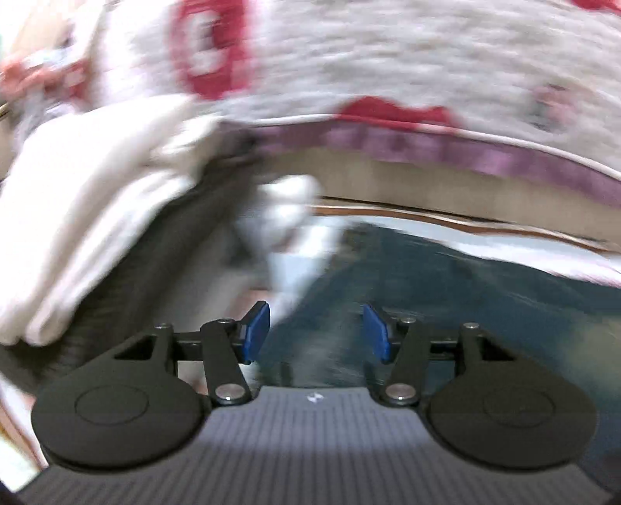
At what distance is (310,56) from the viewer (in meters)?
0.325

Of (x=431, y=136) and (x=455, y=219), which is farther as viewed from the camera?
(x=455, y=219)

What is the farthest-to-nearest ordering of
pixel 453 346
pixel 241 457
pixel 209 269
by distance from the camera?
pixel 209 269, pixel 453 346, pixel 241 457

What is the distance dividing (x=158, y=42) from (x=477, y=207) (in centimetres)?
60.9

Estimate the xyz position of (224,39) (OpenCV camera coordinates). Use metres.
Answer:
(-0.133, -0.305, 0.339)

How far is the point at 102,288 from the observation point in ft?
0.505

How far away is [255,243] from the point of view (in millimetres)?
307

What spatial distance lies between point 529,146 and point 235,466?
17.09 inches

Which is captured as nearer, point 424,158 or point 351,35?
point 351,35

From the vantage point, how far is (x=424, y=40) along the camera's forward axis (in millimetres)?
269

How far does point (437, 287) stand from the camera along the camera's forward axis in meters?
0.299

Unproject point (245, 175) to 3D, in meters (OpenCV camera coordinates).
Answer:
(-0.074, -0.075, 0.303)

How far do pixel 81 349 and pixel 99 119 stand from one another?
192 millimetres

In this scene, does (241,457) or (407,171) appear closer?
(241,457)

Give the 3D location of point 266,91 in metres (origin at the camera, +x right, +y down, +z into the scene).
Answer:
(-0.066, -0.210, 0.357)

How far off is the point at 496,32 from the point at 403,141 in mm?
204

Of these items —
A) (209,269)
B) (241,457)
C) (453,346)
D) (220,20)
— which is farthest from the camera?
(220,20)

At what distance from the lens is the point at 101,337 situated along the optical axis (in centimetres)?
14.6

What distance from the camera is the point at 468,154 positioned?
34.1 centimetres

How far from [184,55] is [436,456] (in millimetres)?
546

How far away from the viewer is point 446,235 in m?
0.377

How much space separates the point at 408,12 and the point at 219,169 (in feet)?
0.958

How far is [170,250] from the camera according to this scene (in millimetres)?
206
